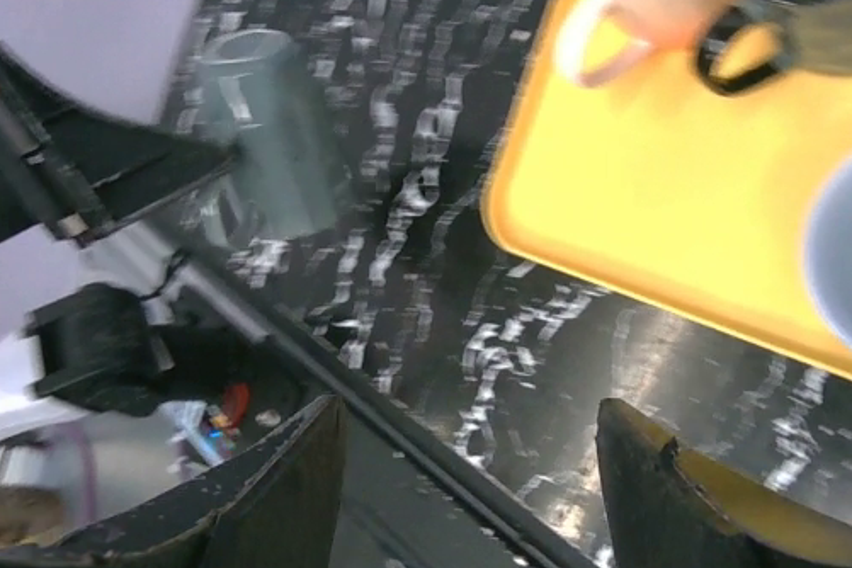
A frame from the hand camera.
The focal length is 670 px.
Question: Which way should the camera pan to push the handle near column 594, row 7 further from the centre of the view, right or left?
Answer: Left.

Question: Taking min over x of the image's centre point and the handle, which would be picked, the object or the centre?
Answer: The centre.

